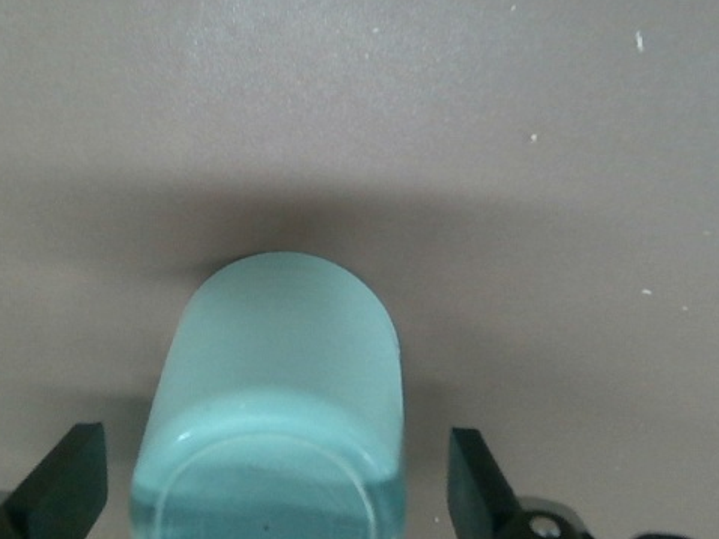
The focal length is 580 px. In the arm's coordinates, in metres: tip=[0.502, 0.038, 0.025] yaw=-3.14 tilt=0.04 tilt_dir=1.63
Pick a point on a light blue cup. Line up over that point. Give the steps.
Light blue cup: pixel (268, 487)
Spot straight below the gripper: (282, 441)
Error right in the picture ≈ 0.001 m
Error up in the picture ≈ 0.019 m (measured parallel to the ground, though from here the point appears below the landing spot)
Picture right, in the arm's axes = (cos(yaw), sin(yaw)) = (cos(-3.14), sin(-3.14)) = (-1.000, -0.002)
Picture up, in the arm's axes = (-sin(yaw), cos(yaw)) = (0.002, -1.000)
Move = error right × picture right + error up × picture up = 0.001 × (-1.000, -0.002) + 0.019 × (0.002, -1.000) = (-0.001, -0.019) m
Goal = tip + move = (0.502, 0.038) + (-0.001, -0.019) = (0.501, 0.019) m
Distance to move = √((-0.001)² + (-0.019)²) = 0.019 m
Lined up already (within 0.02 m)? 0.019 < 0.02, so yes
